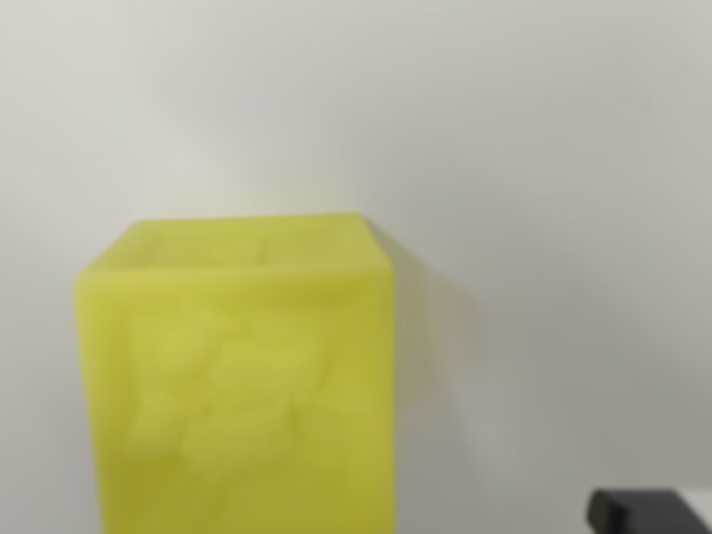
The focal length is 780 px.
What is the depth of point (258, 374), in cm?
13.5
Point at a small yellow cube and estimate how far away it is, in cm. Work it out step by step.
Location: (235, 336)
Edges: (86, 392), (391, 380)
Span in the image = √((391 - 86)² + (392 - 380)²) = 305 px
True span ≈ 5.2 cm
Depth = focal length · true span / span in the image = 780 · 5.2 / 305 = 13.3 cm
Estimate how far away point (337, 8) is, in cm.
16.5
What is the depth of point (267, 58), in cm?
16.7
